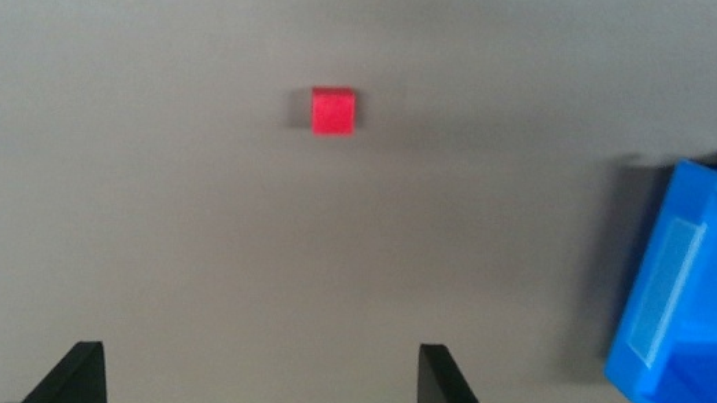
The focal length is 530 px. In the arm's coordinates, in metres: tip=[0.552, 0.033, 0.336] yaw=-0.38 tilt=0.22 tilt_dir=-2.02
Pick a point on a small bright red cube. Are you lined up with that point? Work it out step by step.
Small bright red cube: at (330, 102)
Going straight down, the gripper lands at: (290, 130)
Error right in the picture ≈ 0.035 m
Error up in the picture ≈ 0.031 m
Picture right, in the arm's axes = (cos(yaw), sin(yaw)) = (cos(-0.38), sin(-0.38)) = (0.929, -0.371)
Picture up, in the arm's axes = (-sin(yaw), cos(yaw)) = (0.371, 0.929)
Move = error right * picture right + error up * picture up = 0.035 * (0.929, -0.371) + 0.031 * (0.371, 0.929) = (0.044, 0.016) m
Goal = tip + move = (0.552, 0.033) + (0.044, 0.016) = (0.596, 0.049) m
Distance to move = sqrt(0.044^2 + 0.016^2) = 0.047 m
Lined up (within 0.02 m)? 0.047 >= 0.02, so no
